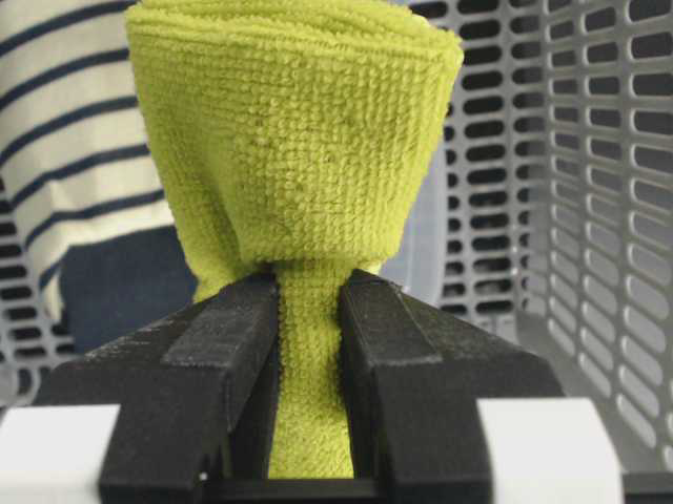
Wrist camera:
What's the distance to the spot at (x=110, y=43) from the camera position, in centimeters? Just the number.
28.3
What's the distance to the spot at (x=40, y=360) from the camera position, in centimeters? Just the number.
40.9
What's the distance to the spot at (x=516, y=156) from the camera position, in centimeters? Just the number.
38.6
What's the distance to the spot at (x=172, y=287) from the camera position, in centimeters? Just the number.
30.0
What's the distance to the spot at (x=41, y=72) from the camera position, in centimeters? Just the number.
28.8
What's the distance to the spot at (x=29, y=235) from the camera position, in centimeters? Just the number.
30.8
